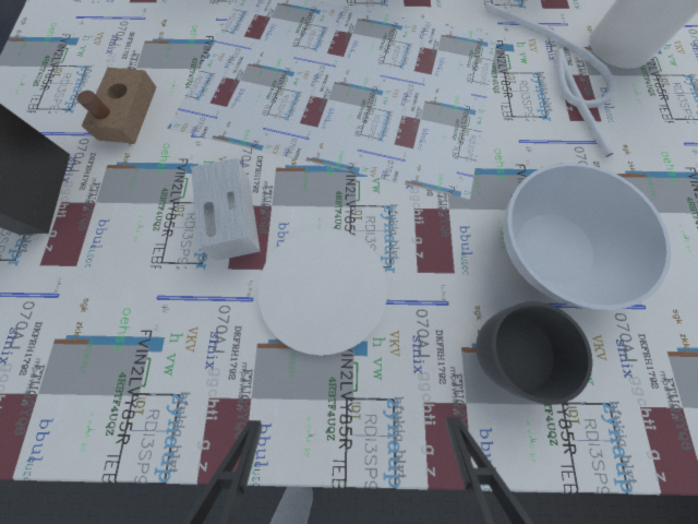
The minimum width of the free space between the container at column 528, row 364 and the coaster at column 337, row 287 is 3in.
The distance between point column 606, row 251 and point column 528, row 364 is 5in.
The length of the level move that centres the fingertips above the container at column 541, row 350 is 5in.
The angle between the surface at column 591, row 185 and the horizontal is 68 degrees.
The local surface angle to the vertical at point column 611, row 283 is 40 degrees.
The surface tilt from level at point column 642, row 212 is 79 degrees.
